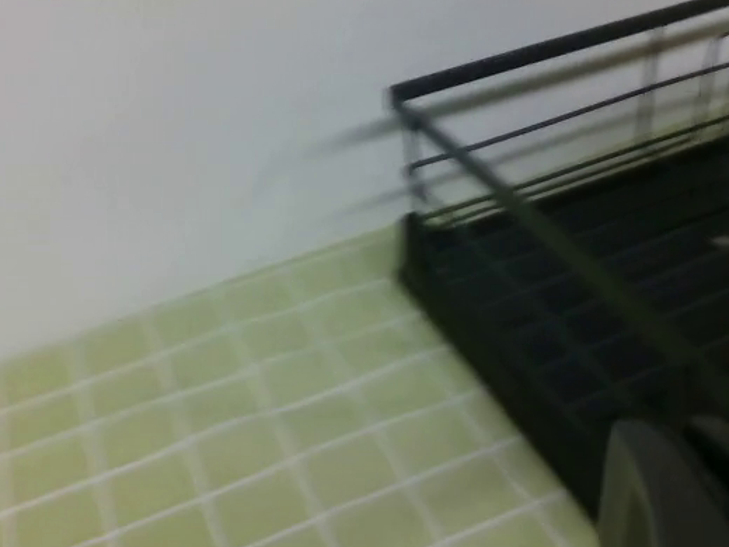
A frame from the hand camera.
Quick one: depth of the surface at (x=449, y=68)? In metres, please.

The depth is 0.529 metres.

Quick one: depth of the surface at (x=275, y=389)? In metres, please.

The depth is 0.470 metres.

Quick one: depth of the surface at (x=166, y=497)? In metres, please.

The depth is 0.422 metres.

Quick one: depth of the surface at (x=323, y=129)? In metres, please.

The depth is 0.513 metres.

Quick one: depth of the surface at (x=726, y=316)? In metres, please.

The depth is 0.479 metres.

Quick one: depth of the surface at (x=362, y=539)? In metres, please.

The depth is 0.393 metres.

